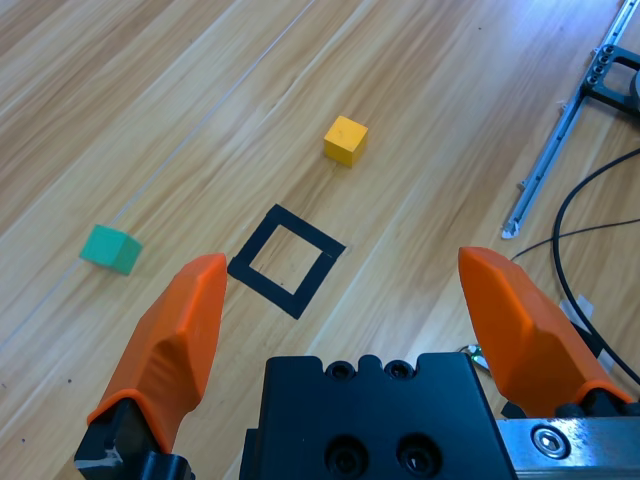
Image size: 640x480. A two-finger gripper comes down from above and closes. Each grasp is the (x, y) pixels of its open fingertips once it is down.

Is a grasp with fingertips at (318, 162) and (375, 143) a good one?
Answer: Yes

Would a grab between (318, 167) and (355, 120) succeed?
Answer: Yes

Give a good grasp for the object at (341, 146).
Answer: [[311, 138], [374, 166]]

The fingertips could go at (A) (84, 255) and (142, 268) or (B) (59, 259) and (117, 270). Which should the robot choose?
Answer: A

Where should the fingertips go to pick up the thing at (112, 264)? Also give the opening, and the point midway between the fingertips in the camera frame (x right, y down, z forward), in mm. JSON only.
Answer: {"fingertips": [[102, 280], [127, 227]], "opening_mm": 68, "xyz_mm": [-236, 12, 453]}

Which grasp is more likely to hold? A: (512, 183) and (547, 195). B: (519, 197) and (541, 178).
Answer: A

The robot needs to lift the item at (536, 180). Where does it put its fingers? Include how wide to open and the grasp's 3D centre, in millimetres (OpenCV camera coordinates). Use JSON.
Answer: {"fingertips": [[514, 179], [546, 196]], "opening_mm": 42, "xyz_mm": [259, -68, 480]}

